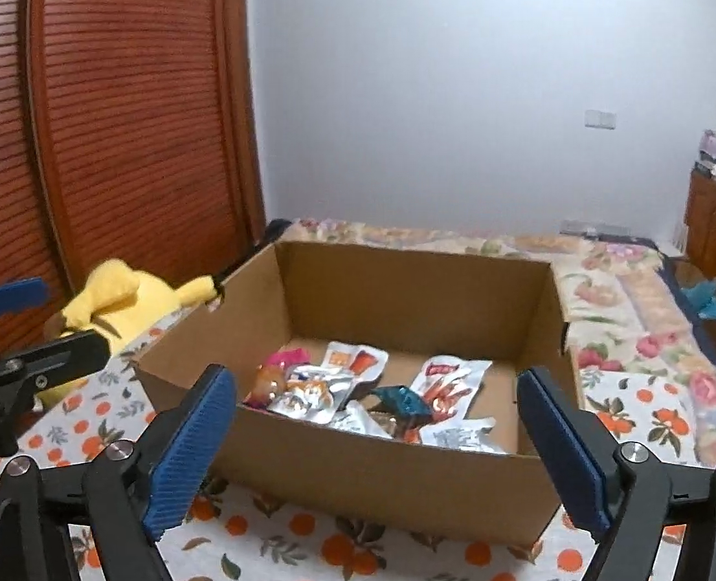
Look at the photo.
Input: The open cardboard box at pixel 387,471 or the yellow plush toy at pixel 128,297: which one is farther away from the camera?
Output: the yellow plush toy
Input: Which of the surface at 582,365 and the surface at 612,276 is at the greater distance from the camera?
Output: the surface at 612,276
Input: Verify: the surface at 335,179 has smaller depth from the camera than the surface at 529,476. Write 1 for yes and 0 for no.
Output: 0
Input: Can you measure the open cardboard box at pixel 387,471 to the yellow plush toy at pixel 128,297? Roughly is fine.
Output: 673 mm
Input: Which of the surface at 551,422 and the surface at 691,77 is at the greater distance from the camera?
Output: the surface at 691,77
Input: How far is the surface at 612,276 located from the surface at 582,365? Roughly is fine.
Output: 491 mm
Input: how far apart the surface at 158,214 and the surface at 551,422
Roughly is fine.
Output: 1108 mm
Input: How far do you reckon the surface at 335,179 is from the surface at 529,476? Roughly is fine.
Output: 2178 mm
